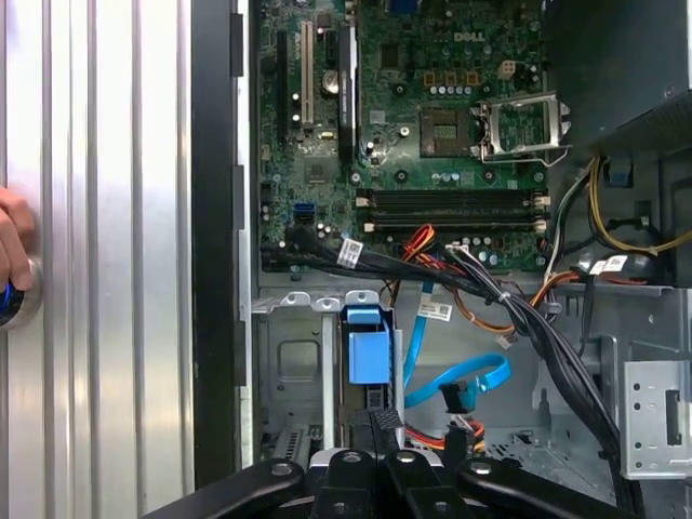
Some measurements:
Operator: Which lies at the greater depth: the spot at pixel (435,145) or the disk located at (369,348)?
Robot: the spot at pixel (435,145)
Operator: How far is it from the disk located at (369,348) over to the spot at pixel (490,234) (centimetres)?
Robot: approx. 19.2 centimetres
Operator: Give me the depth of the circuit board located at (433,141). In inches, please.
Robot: approx. 14.4 inches
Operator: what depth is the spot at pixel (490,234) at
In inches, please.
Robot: approx. 14.2 inches
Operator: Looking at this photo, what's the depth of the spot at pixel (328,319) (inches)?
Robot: approx. 8.8 inches
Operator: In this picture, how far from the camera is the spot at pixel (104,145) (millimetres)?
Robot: approx. 378 millimetres
